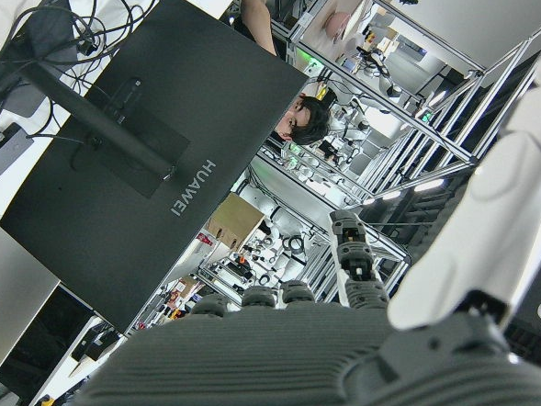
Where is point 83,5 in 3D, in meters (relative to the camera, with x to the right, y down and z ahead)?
(-0.316, -0.332, 0.711)

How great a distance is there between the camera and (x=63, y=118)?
0.83 m

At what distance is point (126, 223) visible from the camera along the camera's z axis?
72.1 cm

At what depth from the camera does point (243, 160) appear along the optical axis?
0.72m

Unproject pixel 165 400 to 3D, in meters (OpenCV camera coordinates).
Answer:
(-0.029, 0.054, 0.117)

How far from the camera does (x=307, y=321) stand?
227 mm

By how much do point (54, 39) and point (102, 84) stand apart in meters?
0.10

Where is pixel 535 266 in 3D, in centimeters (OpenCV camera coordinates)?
(9.2, 2.2, 14.7)

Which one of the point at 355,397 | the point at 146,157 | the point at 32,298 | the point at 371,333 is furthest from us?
the point at 32,298

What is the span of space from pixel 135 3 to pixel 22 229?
480 millimetres

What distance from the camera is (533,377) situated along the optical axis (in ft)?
0.35

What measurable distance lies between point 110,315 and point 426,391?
2.291 feet

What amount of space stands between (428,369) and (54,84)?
2.352 feet

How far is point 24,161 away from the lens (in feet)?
2.68

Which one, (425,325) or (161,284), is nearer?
(425,325)

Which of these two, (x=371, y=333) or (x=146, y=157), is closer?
(x=371, y=333)

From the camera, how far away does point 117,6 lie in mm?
795

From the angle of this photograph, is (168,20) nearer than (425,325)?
No

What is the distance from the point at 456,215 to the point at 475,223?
0.06 metres

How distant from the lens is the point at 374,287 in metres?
0.24

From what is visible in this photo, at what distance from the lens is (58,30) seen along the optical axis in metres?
0.69

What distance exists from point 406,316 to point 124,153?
0.68m

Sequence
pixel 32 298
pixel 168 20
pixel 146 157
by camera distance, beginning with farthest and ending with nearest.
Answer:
1. pixel 32 298
2. pixel 168 20
3. pixel 146 157
